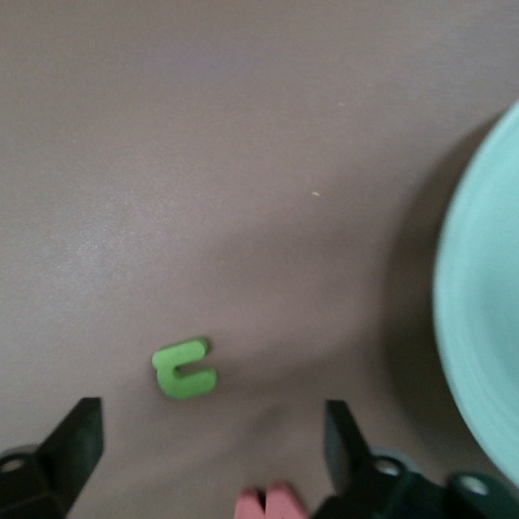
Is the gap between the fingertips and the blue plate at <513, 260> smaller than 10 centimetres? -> no
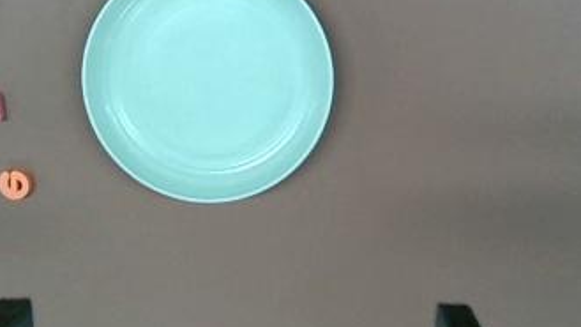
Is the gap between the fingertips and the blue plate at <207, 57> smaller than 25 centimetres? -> no
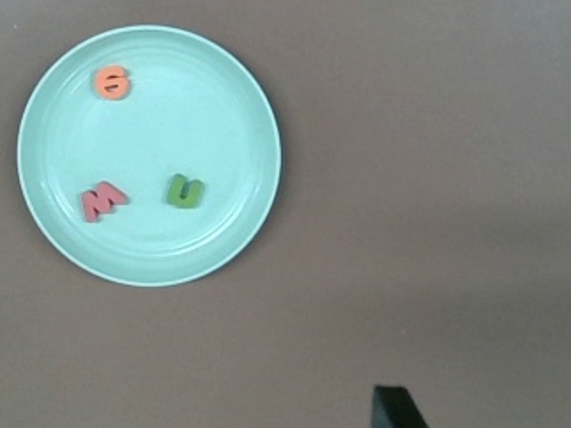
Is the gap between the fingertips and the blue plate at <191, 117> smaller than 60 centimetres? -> yes
